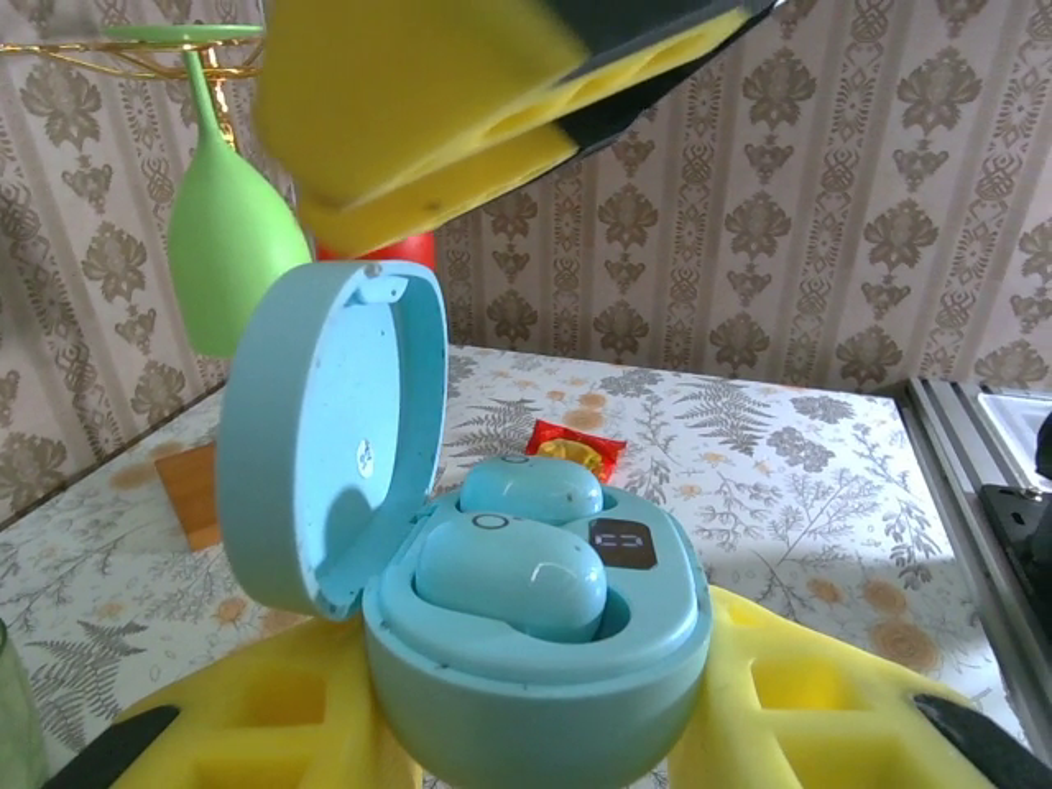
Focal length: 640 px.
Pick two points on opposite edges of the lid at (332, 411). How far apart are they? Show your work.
Actual size: about 3.7 cm
Opposite edges: (310, 613), (349, 263)
Size in the image = sqrt((349 - 310)^2 + (613 - 263)^2) = 352 px
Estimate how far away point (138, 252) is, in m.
0.601
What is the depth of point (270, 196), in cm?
36.2
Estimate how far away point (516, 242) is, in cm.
77.5
